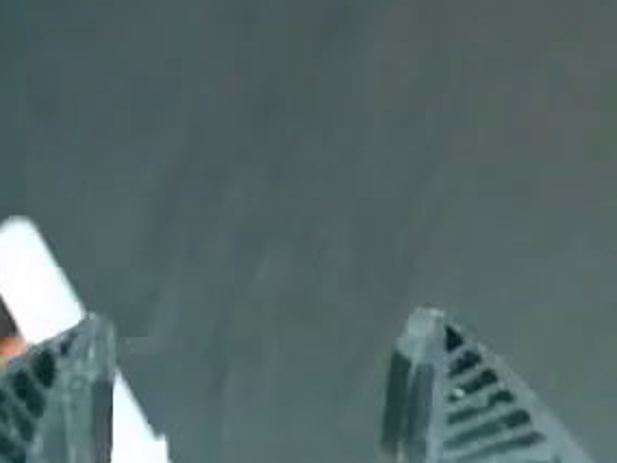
### Does the spot at column 233, row 414 fall at a range of less than 70 cm from the camera? Answer yes or no.
yes

### Does the spot at column 609, row 27 fall at a range of less than 68 cm from the camera? Answer yes or no.
yes

### Does the spot at column 407, row 366 fall at a range of less than 6.3 cm from the camera? Answer yes or no.
no

### Does the spot at column 129, row 155 fall at a range of less than 15 cm from the camera? Answer yes or no.
no

